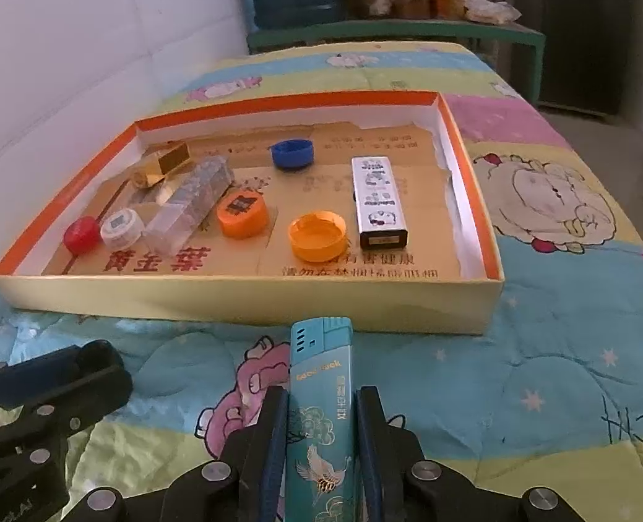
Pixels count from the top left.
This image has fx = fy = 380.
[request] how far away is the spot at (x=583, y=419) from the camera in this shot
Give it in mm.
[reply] 116 millimetres or so.
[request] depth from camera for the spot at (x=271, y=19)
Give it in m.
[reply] Maybe 0.904 metres.
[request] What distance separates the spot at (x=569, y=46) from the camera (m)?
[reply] 1.412 metres.
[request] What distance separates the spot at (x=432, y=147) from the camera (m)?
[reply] The depth is 0.274 metres.
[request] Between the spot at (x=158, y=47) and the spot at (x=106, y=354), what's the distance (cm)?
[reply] It comes to 56.0 centimetres.
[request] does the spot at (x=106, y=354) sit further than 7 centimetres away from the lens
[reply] Yes.
